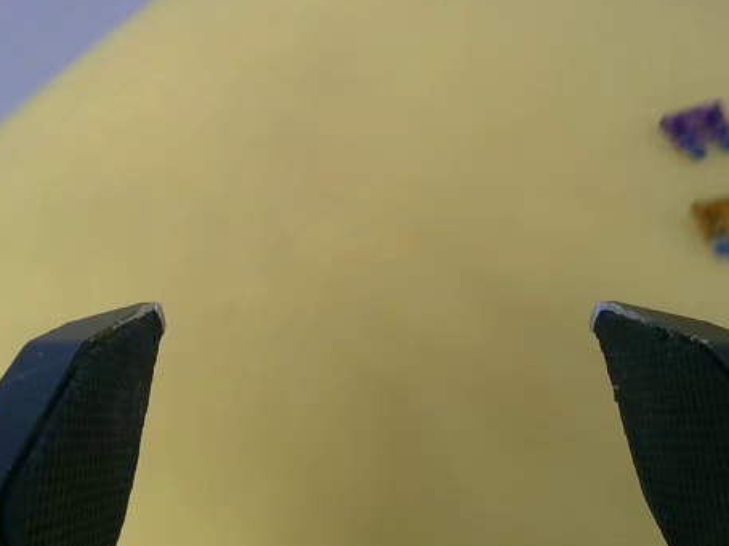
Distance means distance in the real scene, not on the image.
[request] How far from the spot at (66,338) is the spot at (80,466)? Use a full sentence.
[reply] A straight line from the spot at (80,466) to the spot at (66,338) would be 15 mm long.
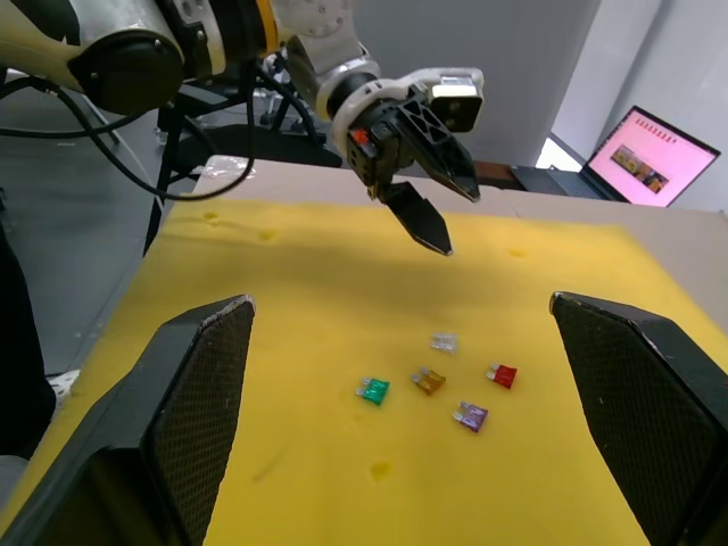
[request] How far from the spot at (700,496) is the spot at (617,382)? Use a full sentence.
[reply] A straight line from the spot at (617,382) to the spot at (700,496) would be 21 mm long.
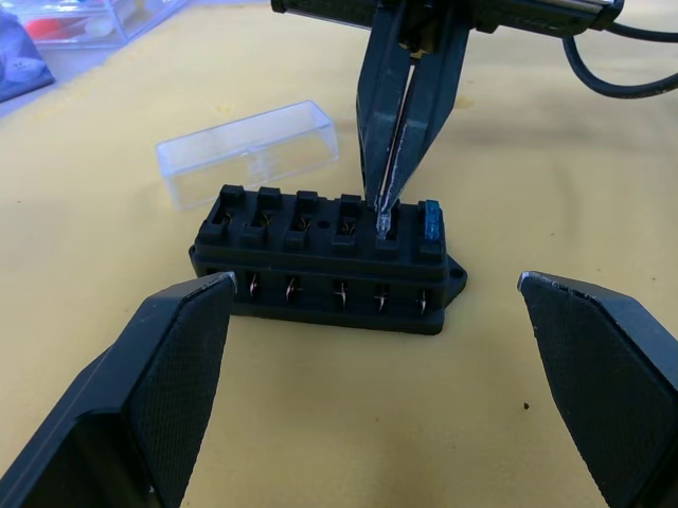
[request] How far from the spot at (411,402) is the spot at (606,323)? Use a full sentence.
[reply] A straight line from the spot at (606,323) to the spot at (411,402) would be 69 mm long.
